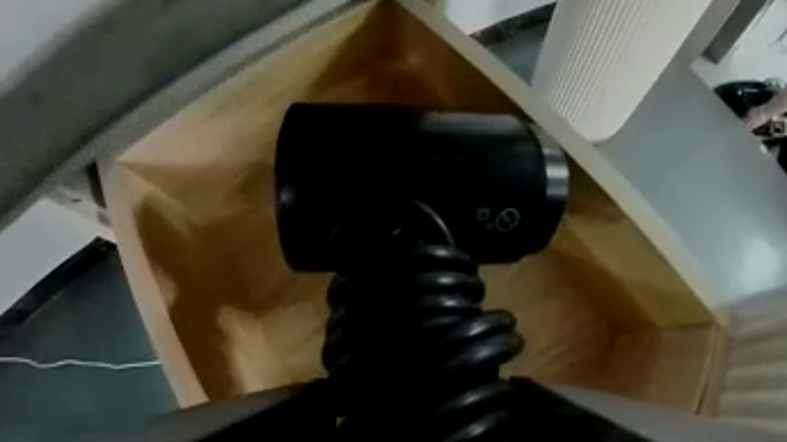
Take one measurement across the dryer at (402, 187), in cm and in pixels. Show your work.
Real size ≈ 9.5 cm
Opposite edges: (275, 187), (568, 187)
Size in pixels = 568 - 275 = 293 px
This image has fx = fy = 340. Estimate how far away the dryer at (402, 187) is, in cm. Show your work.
Depth = focal length * real size / size in pixels = 340 * 9.5 / 293 = 11.0 cm
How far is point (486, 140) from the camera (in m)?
0.11
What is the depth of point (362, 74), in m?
0.25
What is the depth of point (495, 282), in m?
0.24
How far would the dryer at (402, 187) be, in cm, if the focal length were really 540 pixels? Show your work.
Depth = focal length * real size / size in pixels = 540 * 9.5 / 293 = 17.5 cm
